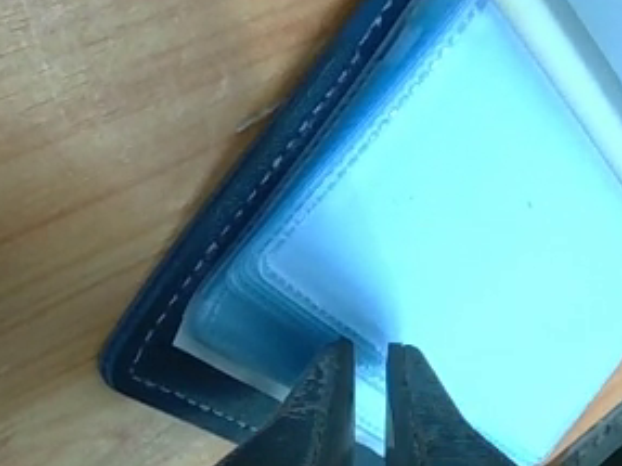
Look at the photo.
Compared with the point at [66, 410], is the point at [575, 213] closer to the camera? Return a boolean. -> False
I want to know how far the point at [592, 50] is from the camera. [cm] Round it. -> 15 centimetres
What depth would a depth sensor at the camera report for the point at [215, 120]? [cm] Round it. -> 13 centimetres
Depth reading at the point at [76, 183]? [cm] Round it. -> 12 centimetres
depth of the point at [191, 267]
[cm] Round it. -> 13 centimetres
